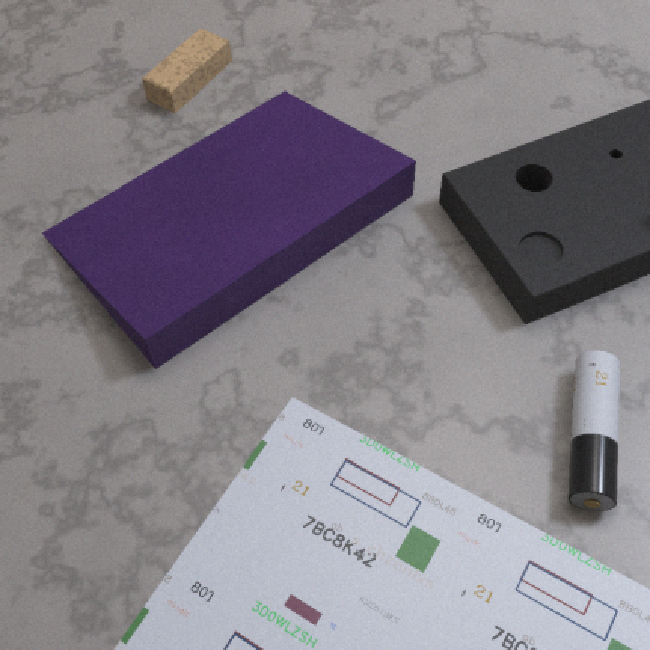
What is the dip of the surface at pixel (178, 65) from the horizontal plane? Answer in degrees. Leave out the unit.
0
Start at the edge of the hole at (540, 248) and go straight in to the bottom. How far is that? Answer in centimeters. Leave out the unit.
0.3
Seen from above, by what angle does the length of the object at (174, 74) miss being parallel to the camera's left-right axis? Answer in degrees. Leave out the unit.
56
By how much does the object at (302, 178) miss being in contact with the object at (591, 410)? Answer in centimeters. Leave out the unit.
12.1
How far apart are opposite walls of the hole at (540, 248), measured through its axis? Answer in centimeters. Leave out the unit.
2.0
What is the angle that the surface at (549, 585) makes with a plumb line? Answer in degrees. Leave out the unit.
90
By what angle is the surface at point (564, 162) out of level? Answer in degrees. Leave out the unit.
0
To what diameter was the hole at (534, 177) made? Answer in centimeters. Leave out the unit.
1.8
